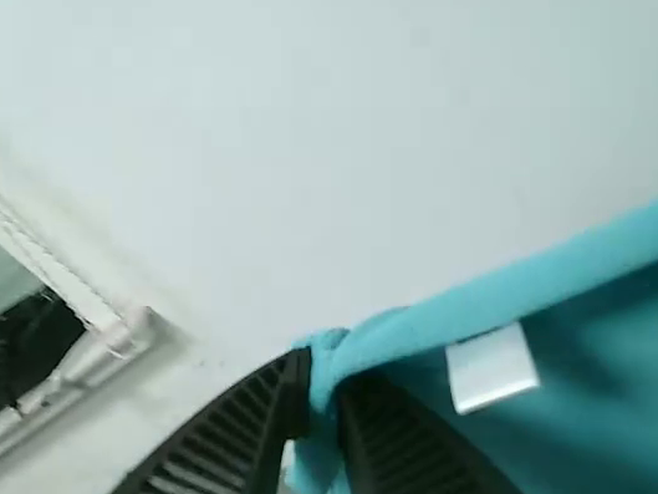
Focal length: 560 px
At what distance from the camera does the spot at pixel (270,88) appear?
47.3 centimetres

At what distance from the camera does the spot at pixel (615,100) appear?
46.1 centimetres

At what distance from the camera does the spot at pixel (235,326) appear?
58.2 centimetres

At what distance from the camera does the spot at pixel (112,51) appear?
46.6 centimetres

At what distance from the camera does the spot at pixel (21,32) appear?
46.1 centimetres

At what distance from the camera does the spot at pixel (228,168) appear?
50.5 centimetres

